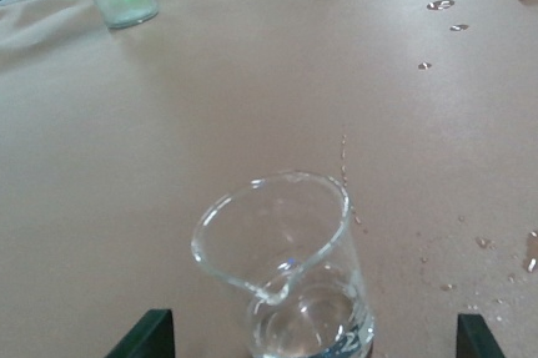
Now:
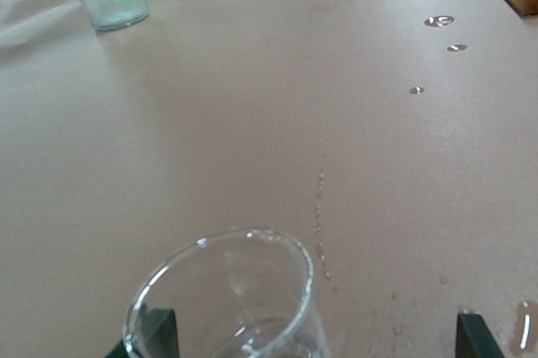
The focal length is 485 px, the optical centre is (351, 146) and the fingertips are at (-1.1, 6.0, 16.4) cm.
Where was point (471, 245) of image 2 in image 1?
[484, 189]
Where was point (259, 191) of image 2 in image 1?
[286, 158]
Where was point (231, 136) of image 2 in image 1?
[253, 114]
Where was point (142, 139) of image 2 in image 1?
[169, 121]
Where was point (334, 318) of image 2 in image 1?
[367, 253]
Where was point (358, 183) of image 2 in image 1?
[378, 146]
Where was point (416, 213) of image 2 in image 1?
[432, 167]
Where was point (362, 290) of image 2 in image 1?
[390, 230]
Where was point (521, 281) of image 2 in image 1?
[530, 215]
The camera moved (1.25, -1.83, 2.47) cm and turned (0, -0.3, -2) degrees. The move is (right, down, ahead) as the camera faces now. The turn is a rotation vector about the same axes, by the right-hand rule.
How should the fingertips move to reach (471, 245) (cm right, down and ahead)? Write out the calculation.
Match in image 1: (484, 189)
Lens distortion: small
Corrected for the turn = (484, 189) rotated by (0, 0.3, 2) degrees = (485, 194)
Disparity in y = 194 - 245 = -51 px
Pixels from centre = 194 - 146 = 48 px
Depth = (focal length * move down - pixels from centre * move ahead) / disparity = (485 * (-1.83) - 48 * 2.47) / (-51) = (-887.55 - 118.56) / (-51) = -1006.11 / (-51) = 19.7 cm
Right of the camera = (x - centre x) * depth / focal length = (471 - 351) * 19.7 / 485 = 4.9 cm
Down from the camera = (y - centre y) * depth / focal length = (245 - 146) * 19.7 / 485 = 4.0 cm
From the fingertips = (right, down, depth) - fingertips = (4.9, 4.0, 19.7) - (-1.1, 6.0, 16.4) = (6.0, -2.0, 3.3) cm
Would closing now pinch that exact spot? no
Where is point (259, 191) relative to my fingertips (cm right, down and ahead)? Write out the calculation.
Match in image 1: (286, 158)
Lens distortion: small
Corrected for the turn = (286, 158) rotated by (0, 0.3, 2) degrees = (288, 156)
Disparity in y = 156 - 191 = -35 px
Pixels from centre = 156 - 146 = 10 px
Depth = (focal length * move down - pixels from centre * move ahead) / disparity = (485 * (-1.83) - 10 * 2.47) / (-35) = (-887.55 - 24.7) / (-35) = -912.25 / (-35) = 26.1 cm
Right of the camera = (x - centre x) * depth / focal length = (259 - 351) * 26.1 / 485 = -5.0 cm
Down from the camera = (y - centre y) * depth / focal length = (191 - 146) * 26.1 / 485 = 2.4 cm
From the fingertips = (right, down, depth) - fingertips = (-5.0, 2.4, 26.1) - (-1.1, 6.0, 16.4) = (-3.9, -3.6, 9.7) cm
Would closing now pinch that exact spot? no
